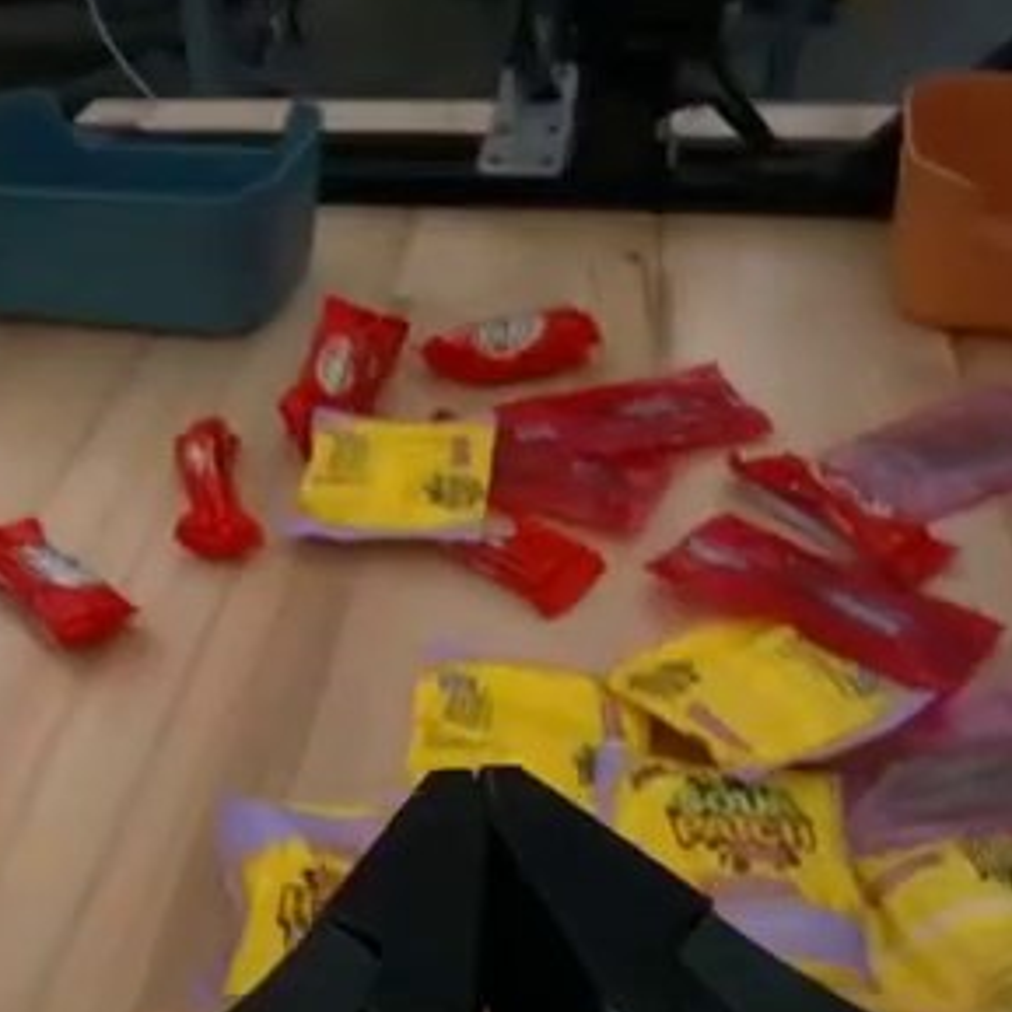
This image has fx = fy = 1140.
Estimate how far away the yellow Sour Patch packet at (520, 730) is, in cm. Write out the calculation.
Physical size ~ 6.6 cm
Endpoints: (415, 710), (618, 749)
Apparent size = sqrt((618 - 415)**2 + (749 - 710)**2) = 207 px
Depth = focal length * physical size / apparent size = 1140 * 6.6 / 207 = 36.3 cm
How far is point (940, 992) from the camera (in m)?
0.284
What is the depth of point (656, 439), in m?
0.479
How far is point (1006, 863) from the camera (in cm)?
30.6
